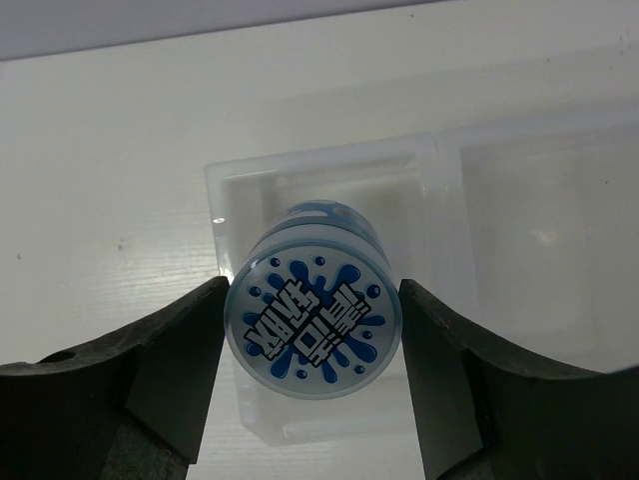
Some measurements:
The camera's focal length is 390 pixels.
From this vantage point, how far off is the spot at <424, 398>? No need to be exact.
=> 0.11 m
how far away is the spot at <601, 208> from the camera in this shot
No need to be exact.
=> 0.27 m
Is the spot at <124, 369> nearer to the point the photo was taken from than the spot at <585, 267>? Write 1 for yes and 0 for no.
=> 1
